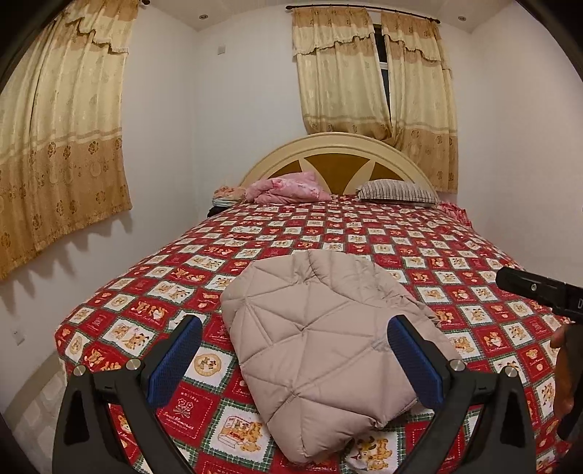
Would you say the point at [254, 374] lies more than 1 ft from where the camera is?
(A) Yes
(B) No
B

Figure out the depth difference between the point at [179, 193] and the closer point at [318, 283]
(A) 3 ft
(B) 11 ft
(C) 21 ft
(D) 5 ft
D

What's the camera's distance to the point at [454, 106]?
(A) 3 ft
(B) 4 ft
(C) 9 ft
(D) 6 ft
B

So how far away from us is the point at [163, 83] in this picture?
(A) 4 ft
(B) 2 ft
A

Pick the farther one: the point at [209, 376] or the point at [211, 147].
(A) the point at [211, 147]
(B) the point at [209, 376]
A

